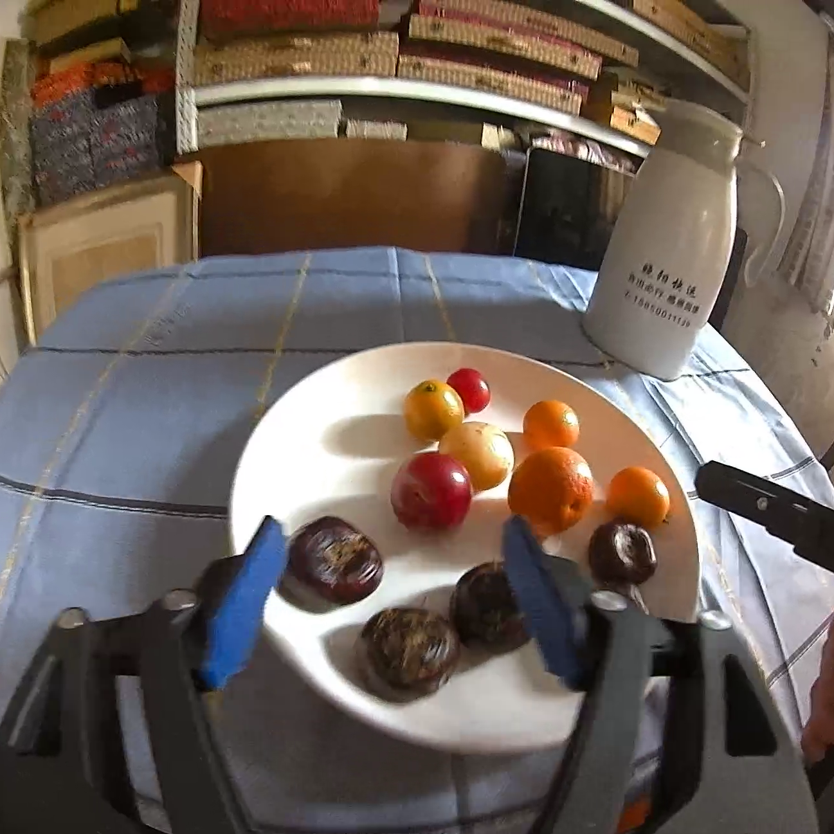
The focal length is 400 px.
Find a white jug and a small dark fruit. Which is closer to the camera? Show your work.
White jug: pixel (663, 265), depth ≈ 29.1 cm
Small dark fruit: pixel (332, 555), depth ≈ 16.2 cm
Compare the depths: 16.2 < 29.1
Closer to the camera: small dark fruit
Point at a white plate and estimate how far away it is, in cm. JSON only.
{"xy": [328, 448], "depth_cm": 23.4}
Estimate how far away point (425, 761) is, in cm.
12.2
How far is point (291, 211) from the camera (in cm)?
92.0
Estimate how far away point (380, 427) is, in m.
0.25
